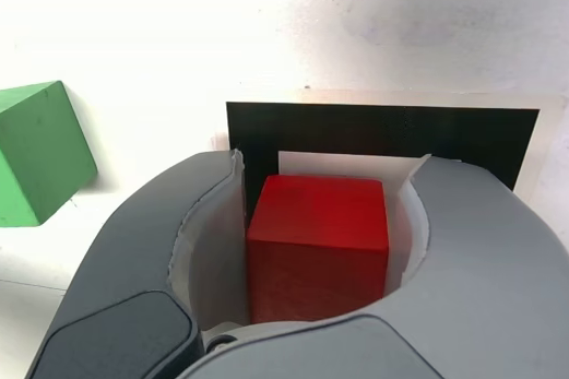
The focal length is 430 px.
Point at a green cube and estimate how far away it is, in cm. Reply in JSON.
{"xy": [4, 155], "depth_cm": 13.5}
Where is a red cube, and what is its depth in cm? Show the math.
Pixel: (318, 241)
Edge pixels: (247, 249), (388, 249)
Apparent size = 388 - 247 = 141 px
True size: about 3.8 cm
Depth = focal length * true size / apparent size = 430 * 3.8 / 141 = 11.6 cm
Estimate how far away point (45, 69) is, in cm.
16.0
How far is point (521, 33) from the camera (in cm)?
11.7
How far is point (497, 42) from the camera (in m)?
0.119
